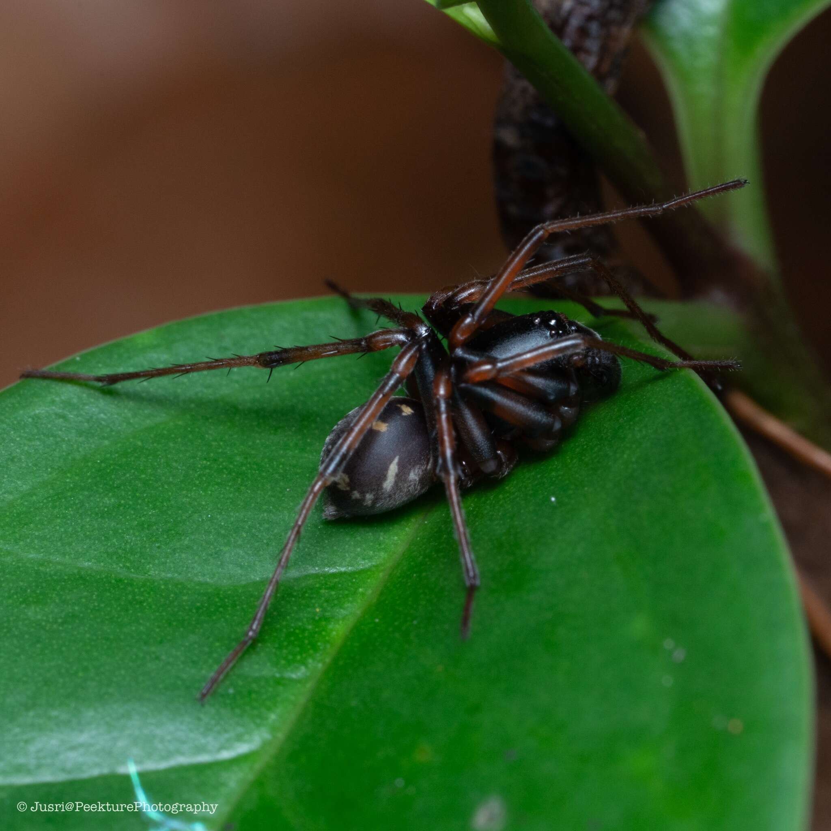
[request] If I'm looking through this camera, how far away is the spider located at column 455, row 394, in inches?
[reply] 1.3 in, roughly.
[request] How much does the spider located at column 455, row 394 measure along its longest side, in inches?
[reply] I'd say 0.8 in.
